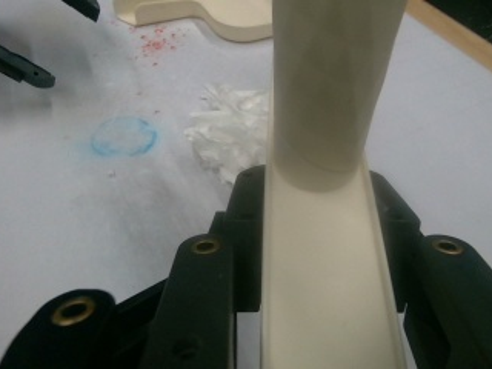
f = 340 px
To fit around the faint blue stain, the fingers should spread 4.8 cm.
